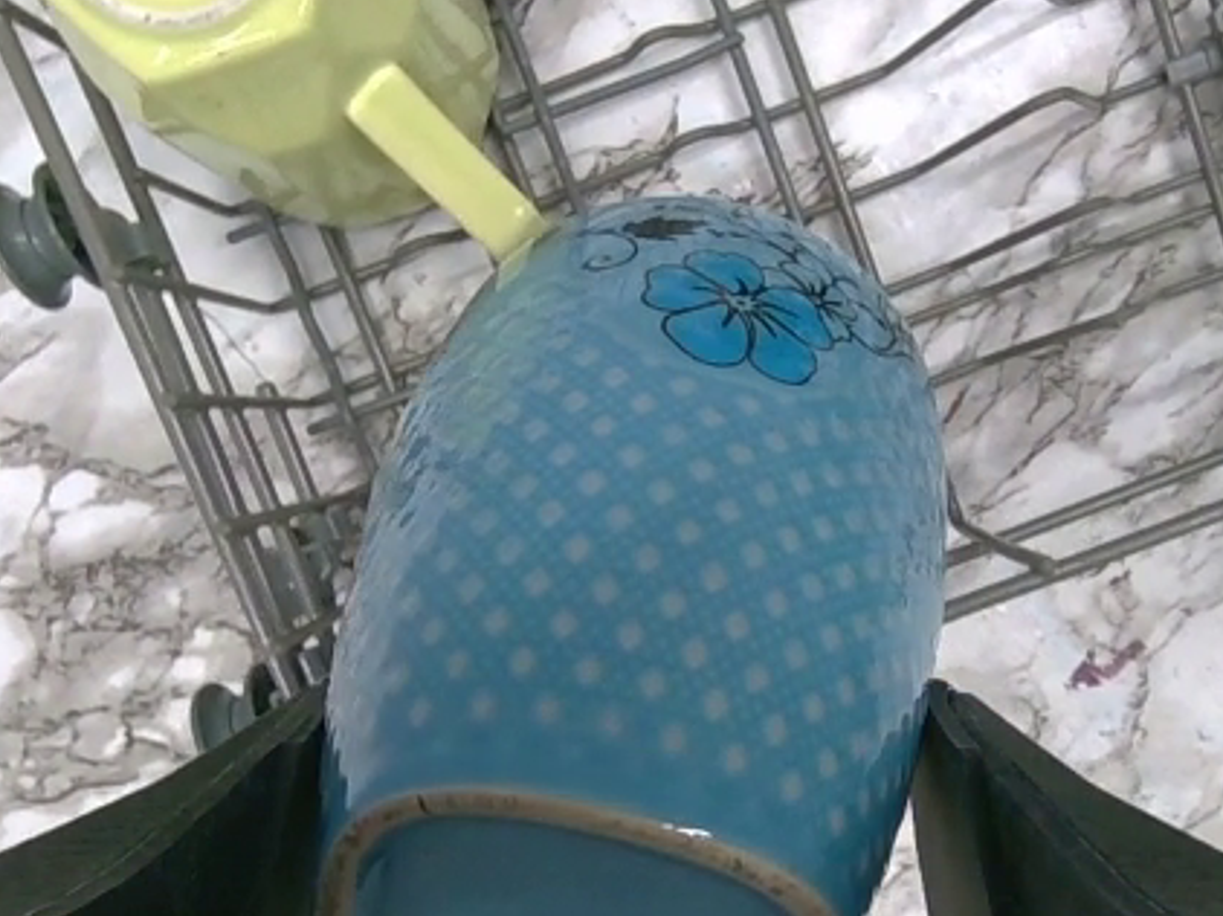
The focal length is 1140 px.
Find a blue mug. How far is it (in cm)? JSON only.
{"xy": [639, 633], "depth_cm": 10.6}
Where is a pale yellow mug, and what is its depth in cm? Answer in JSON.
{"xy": [285, 18], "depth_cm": 20.8}
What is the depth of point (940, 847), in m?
0.134
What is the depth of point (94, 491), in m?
0.341
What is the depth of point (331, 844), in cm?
10.6
